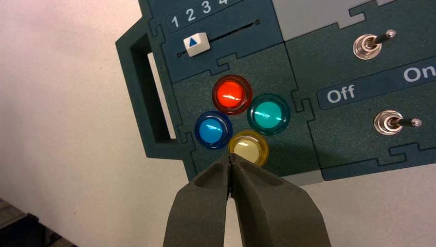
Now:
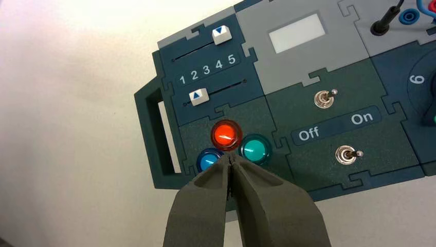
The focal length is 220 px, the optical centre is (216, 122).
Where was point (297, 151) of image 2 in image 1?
[323, 116]
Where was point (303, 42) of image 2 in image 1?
out of view
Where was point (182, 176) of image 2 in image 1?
[178, 145]
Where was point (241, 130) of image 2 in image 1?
[251, 89]
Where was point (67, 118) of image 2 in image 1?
[48, 74]
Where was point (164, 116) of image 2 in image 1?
[155, 71]
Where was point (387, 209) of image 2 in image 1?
[416, 182]
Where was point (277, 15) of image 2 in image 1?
out of view
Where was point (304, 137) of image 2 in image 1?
[334, 98]
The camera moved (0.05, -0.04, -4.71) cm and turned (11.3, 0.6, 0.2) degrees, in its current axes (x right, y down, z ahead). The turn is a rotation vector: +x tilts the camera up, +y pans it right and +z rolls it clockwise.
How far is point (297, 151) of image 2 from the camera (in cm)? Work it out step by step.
Match in image 1: (323, 116)
Lens distortion: small
With the camera's turn undone = (323, 116) rotated by (-11.3, -0.6, -0.2) degrees = (322, 159)
Shift in x = 322 - 297 = 25 px
Pixels from centre = 322 - 216 = 106 px
Depth = (focal length * move right - pixels from centre * move ahead) / shift = (220 * 0.05 - 106 * (-4.71)) / 25 = (11 - (-499.26)) / 25 = 510.26 / 25 = 20.4 cm
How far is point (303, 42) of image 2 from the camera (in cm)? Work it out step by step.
Match in image 1: out of view, so can't triangulate
Depth by eye ≈ 21.3 cm
